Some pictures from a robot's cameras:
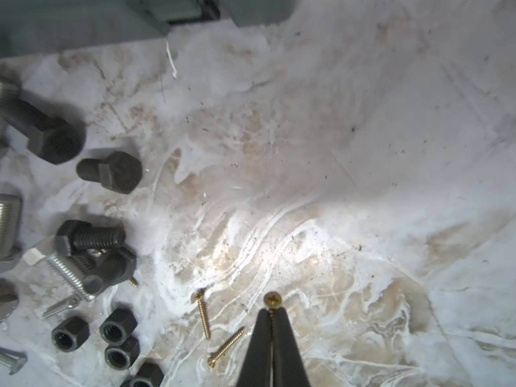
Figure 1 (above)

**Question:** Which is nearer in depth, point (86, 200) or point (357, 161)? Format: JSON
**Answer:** {"answer": "point (357, 161)"}

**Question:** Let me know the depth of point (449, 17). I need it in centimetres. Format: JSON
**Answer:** {"answer_cm": 10.9}

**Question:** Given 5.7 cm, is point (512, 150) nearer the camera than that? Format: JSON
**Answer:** {"answer": false}

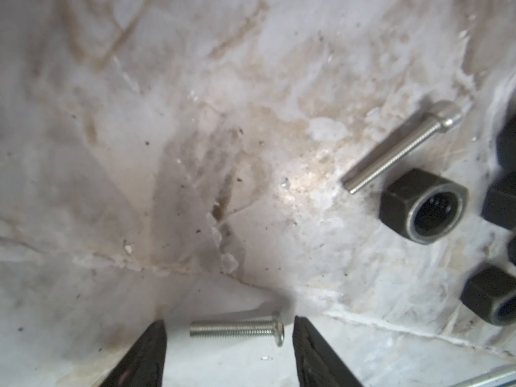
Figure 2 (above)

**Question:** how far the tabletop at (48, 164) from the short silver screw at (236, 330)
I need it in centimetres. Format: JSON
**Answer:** {"answer_cm": 8.8}

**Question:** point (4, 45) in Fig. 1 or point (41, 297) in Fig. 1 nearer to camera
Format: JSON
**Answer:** {"answer": "point (4, 45) in Fig. 1"}

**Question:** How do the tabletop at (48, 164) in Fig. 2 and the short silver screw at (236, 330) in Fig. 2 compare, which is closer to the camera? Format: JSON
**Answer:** {"answer": "tabletop"}

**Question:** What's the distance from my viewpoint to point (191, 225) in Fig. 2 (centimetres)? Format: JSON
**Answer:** {"answer_cm": 7.7}

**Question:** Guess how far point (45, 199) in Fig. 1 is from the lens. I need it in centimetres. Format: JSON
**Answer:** {"answer_cm": 17.2}

